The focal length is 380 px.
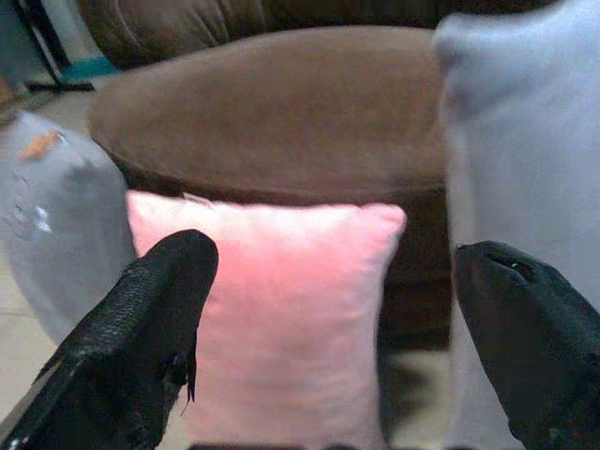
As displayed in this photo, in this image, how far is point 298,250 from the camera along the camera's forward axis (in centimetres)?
32.1

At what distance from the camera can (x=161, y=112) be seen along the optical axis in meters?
0.452

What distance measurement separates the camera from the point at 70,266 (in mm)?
441

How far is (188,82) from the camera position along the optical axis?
18.98 inches

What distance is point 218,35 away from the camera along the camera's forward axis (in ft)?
2.349

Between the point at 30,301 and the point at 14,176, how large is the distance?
0.532 ft

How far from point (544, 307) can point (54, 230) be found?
468mm

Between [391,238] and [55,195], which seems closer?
[391,238]

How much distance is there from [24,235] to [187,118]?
0.223 metres

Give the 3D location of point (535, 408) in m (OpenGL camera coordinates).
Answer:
(0.043, -0.034, -0.071)

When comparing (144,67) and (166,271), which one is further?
(144,67)

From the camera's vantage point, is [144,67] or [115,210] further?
[144,67]

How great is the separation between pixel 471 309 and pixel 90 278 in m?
0.471

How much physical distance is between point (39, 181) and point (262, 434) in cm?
36.0

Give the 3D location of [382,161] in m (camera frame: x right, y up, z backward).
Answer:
(0.074, 0.061, -0.362)

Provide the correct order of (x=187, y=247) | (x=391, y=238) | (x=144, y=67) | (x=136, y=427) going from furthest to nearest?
(x=144, y=67) > (x=391, y=238) > (x=187, y=247) > (x=136, y=427)

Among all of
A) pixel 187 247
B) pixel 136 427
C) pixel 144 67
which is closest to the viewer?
pixel 136 427

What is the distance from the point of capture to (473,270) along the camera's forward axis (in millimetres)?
93

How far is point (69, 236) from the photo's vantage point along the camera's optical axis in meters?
0.422

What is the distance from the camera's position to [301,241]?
12.72 inches

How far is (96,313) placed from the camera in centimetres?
6.3

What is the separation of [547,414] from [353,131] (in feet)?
1.102

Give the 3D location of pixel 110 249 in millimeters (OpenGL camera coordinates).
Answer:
(-228, -27, -451)
